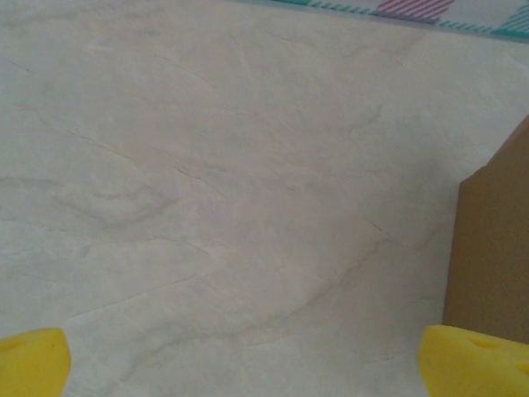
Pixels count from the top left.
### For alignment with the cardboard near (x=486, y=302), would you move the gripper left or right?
Right

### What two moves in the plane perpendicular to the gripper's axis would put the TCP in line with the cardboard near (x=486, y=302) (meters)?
0.178 metres right, 0.094 metres down

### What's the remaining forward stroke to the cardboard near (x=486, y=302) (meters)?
0.128 metres

